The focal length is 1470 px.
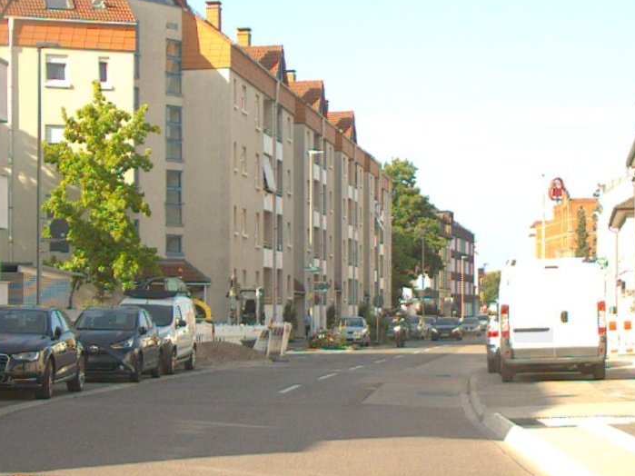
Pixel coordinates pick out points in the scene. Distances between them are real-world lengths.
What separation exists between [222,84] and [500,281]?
39285 millimetres

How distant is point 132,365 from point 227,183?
37855 millimetres

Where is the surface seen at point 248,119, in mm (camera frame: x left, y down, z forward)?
(3340, -5452, 71091)

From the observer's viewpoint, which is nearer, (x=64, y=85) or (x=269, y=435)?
(x=269, y=435)

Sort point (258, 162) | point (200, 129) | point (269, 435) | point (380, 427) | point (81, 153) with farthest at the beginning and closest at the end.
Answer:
point (258, 162) → point (200, 129) → point (81, 153) → point (380, 427) → point (269, 435)

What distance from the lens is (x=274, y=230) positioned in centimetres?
7687

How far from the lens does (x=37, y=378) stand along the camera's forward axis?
22.3m

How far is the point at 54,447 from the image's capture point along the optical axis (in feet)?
49.5

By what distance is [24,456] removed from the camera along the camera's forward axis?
14.1m

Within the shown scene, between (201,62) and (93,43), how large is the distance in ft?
22.7

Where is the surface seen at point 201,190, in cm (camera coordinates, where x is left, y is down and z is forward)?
(528, -207, 6639)

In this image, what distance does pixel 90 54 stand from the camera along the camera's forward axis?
61.1 metres

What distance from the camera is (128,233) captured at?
183 feet

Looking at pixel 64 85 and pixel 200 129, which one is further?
pixel 200 129

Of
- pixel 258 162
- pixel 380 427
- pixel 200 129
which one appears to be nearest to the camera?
pixel 380 427

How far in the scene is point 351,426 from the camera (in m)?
18.1

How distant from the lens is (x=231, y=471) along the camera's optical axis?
41.9 feet

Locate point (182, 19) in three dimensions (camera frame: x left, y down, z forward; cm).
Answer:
(617, -946, 6682)

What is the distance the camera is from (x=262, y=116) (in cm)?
7684

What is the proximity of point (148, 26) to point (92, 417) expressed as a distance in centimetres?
4799

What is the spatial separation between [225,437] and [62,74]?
4655cm

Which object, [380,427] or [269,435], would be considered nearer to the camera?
[269,435]

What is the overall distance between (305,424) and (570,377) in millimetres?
12529
